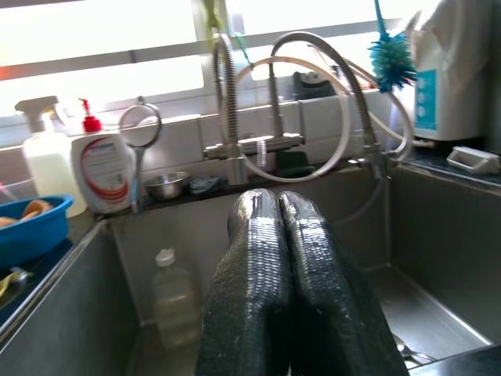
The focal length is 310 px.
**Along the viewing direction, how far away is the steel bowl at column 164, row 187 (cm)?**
54.0 centimetres.

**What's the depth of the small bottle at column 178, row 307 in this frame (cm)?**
51.8 centimetres.

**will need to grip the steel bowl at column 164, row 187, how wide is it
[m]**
0.070 metres.

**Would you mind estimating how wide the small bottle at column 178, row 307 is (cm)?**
7.3 centimetres.

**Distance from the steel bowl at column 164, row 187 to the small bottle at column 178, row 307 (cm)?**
20.4 centimetres.

